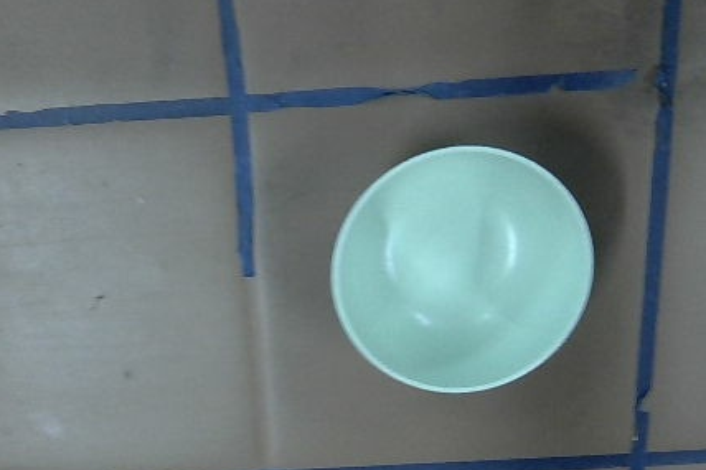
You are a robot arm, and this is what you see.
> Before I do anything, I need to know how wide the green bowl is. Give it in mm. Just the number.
137
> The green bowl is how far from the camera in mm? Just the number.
451
